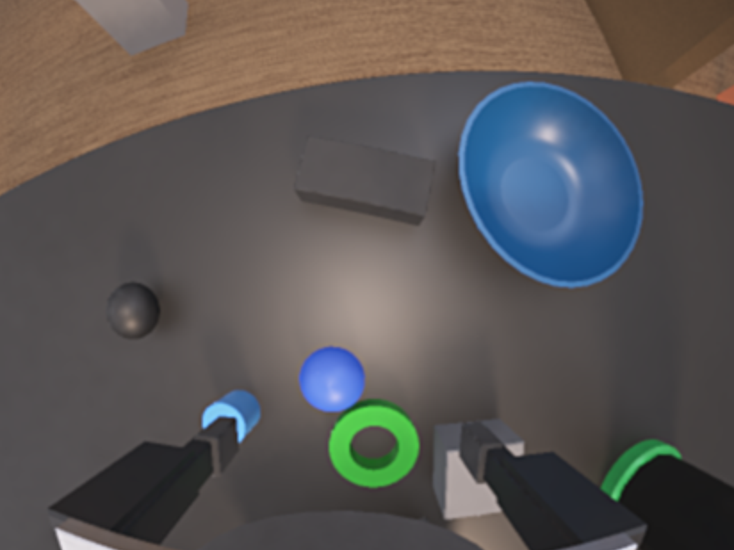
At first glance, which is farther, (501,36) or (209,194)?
(501,36)

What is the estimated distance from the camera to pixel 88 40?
1.088m

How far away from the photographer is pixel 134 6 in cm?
83.8

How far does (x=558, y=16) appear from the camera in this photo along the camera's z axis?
1.081 meters

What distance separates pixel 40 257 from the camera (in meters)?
0.247

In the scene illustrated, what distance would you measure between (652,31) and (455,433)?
1.423m

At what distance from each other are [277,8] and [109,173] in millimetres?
1208

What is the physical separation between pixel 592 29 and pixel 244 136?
1556 mm

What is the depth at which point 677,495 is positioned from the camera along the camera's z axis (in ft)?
0.529

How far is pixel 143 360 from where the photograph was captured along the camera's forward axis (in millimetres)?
241

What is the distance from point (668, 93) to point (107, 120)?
151.7 cm

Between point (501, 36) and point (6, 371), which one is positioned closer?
point (6, 371)

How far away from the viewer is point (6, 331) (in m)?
0.242

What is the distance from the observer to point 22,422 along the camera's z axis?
0.237m

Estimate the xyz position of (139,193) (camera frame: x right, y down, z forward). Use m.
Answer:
(-0.174, -0.066, 0.249)

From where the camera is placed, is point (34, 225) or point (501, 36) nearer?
point (34, 225)

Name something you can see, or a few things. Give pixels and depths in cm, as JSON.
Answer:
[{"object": "cylinder", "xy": [236, 406], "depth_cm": 20.8}, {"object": "ball", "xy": [332, 378], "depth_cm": 20.2}, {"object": "bowl", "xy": [551, 184], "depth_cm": 24.5}, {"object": "block", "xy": [458, 479], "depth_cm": 19.0}]

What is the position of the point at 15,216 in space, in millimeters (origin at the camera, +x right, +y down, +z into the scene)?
(-341, -66, 249)
